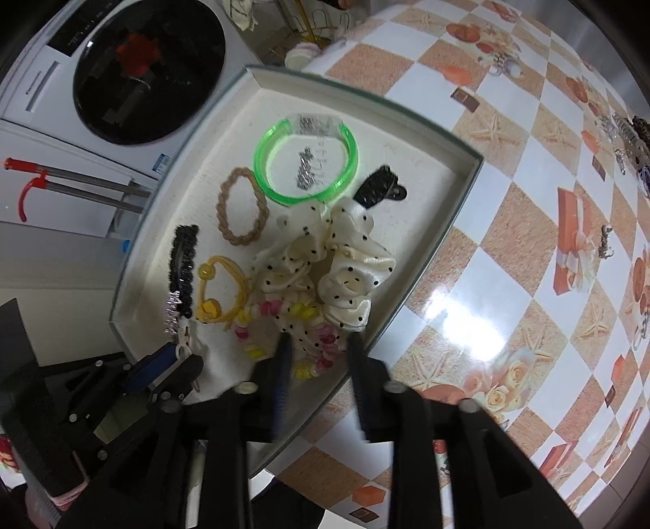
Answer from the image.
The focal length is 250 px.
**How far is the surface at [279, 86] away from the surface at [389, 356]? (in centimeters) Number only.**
24.0

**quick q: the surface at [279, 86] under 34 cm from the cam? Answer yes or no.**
yes

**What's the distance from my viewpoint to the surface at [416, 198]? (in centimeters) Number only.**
15.8

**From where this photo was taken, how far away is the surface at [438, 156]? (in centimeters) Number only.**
14.9

